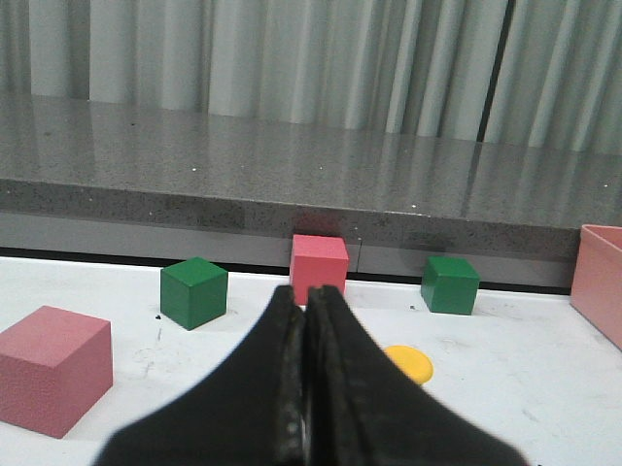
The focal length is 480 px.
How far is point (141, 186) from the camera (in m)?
0.559
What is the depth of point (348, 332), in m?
0.096
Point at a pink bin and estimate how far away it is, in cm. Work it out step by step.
Location: (597, 283)
Edges: (596, 225), (596, 326)
Size in pixels = 326 - 225 = 101 px
True size ~ 11.9 cm
Depth = focal length * true size / size in pixels = 480 * 11.9 / 101 = 56.6 cm
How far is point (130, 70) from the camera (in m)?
1.097
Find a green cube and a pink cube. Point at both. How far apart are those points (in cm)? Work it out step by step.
Green cube: at (192, 285), depth ~ 44.6 cm
Pink cube: at (56, 351), depth ~ 31.9 cm
Gap across the image ~ 6.3 cm
Depth gap = 44.6 - 31.9 = 12.7 cm
Distance = sqrt(gap across the image**2 + depth gap**2) = sqrt(6.3**2 + 12.7**2) = 14.2 cm
